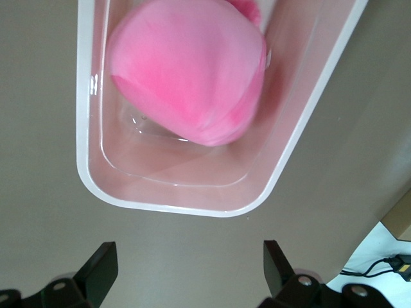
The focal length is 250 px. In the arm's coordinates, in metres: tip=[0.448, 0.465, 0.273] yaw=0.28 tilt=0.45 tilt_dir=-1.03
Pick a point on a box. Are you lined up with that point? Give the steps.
Box: at (179, 209)
Where the gripper would land: (179, 136)
Error right in the image ≈ -0.007 m
Error up in the image ≈ -0.084 m
Image right, in the arm's axes = (cos(yaw), sin(yaw)) = (cos(0.28), sin(0.28)) = (0.961, 0.276)
Image up, in the arm's axes = (-sin(yaw), cos(yaw)) = (-0.276, 0.961)
Move = error right * image right + error up * image up = -0.007 * (0.961, 0.276) + (-0.084) * (-0.276, 0.961) = (0.016, -0.083) m
Goal = tip + move = (0.448, 0.465) + (0.016, -0.083) = (0.464, 0.382) m
Length of the move = sqrt(0.016^2 + (-0.083)^2) = 0.085 m
Lined up (within 0.02 m)? 0.085 >= 0.02, so no
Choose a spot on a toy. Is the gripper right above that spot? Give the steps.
Toy: at (186, 71)
Where the gripper would land: (179, 136)
Error right in the image ≈ 0.012 m
Error up in the image ≈ 0.078 m
Image right, in the arm's axes = (cos(yaw), sin(yaw)) = (cos(0.28), sin(0.28)) = (0.961, 0.276)
Image up, in the arm's axes = (-sin(yaw), cos(yaw)) = (-0.276, 0.961)
Move = error right * image right + error up * image up = 0.012 * (0.961, 0.276) + 0.078 * (-0.276, 0.961) = (-0.010, 0.078) m
Goal = tip + move = (0.448, 0.465) + (-0.010, 0.078) = (0.438, 0.543) m
Length of the move = sqrt((-0.010)^2 + 0.078^2) = 0.079 m
Lined up (within 0.02 m)? 0.079 >= 0.02, so no
